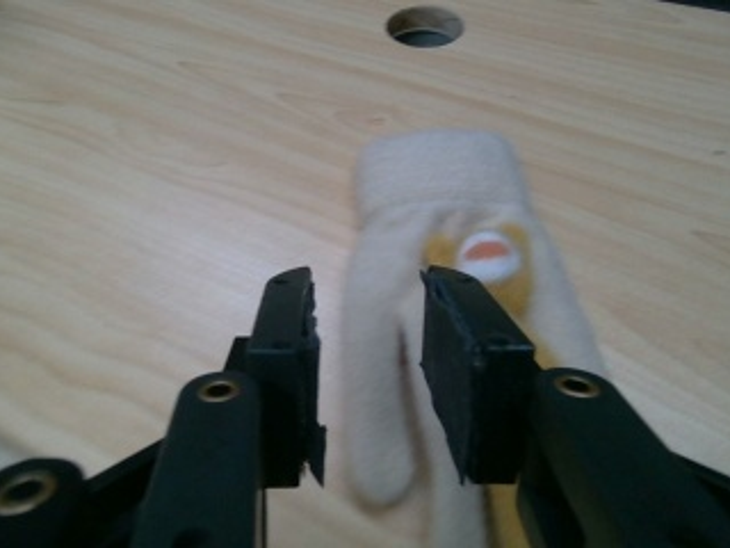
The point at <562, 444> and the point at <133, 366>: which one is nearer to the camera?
the point at <562, 444>
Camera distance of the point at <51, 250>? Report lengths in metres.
0.220m
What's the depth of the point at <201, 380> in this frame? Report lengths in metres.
0.072m
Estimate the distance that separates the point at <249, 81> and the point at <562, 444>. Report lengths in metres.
0.282m
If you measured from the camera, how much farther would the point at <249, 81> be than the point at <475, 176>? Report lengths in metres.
0.059m
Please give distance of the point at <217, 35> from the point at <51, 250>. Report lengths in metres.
0.184m
